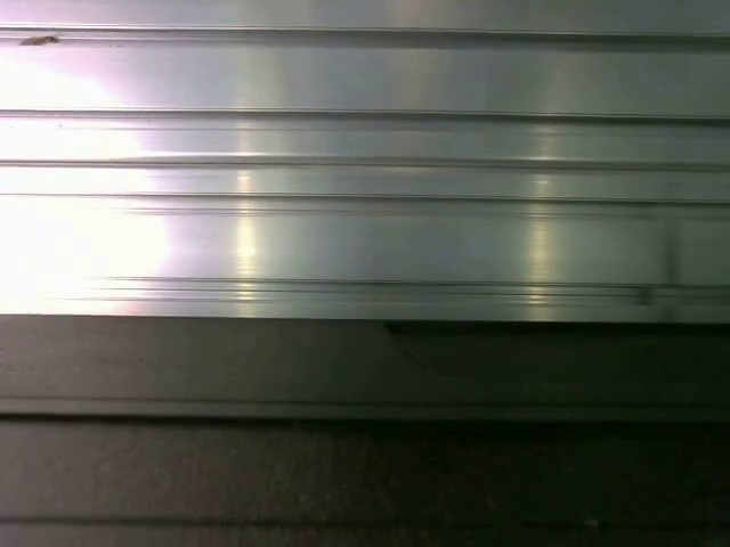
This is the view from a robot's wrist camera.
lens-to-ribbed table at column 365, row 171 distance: 225mm
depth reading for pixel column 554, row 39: 210mm
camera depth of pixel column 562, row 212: 237mm
